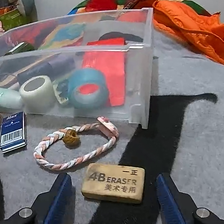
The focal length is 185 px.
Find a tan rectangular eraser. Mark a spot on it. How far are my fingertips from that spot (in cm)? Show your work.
Where the fingertips would meet: pixel (113, 182), depth ≈ 12.9 cm
Tan rectangular eraser: pixel (113, 182), depth ≈ 11.8 cm
Forward = object depth - fingertip depth = 11.8 - 12.9 = -1.1 cm
Right of the fingertips ≈ 0.0 cm
Down from the fingertips ≈ -0.3 cm
Total distance = sqrt(forward^2 + right^2 + down^2) = sqrt((-1.1)^2 + 0.0^2 + (-0.3)^2) = 1.1 cm
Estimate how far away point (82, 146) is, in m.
0.154
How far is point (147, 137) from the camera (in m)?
0.155
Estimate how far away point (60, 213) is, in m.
0.089
